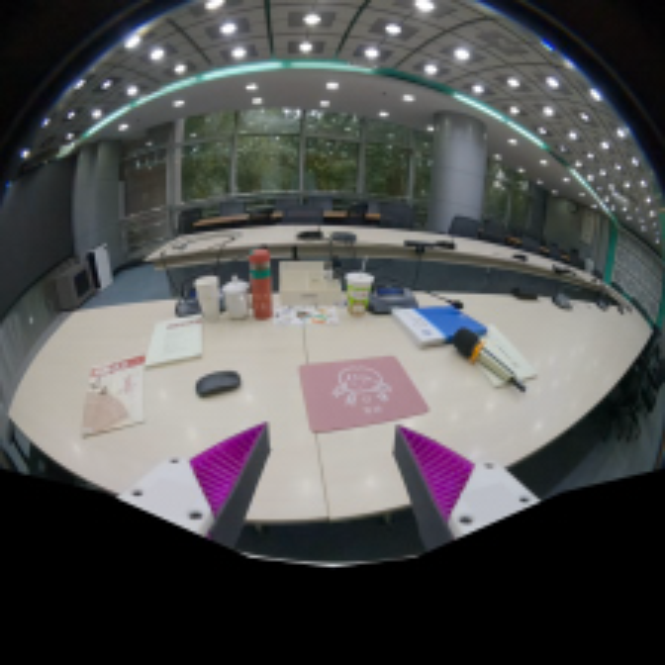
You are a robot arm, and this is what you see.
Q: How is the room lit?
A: Many small ceiling lights light it brightly, with some daylight from the windows.
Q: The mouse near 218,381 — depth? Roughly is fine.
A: about 54 centimetres
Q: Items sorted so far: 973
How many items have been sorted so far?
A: 973 items
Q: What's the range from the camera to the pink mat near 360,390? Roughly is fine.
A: about 57 centimetres
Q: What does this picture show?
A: It shows a fisheye view of a meeting room table with various items on it and a two-jawed gripper in front.
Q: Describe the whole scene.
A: A gripper with two purple-lined jaws reaches over a pale table in a large meeting room. On the table are a pink mat, a dark computer mouse, booklets, a microphone, cups and a red bottle. Behind it are more long tables and chairs, with tall windows showing trees outside.
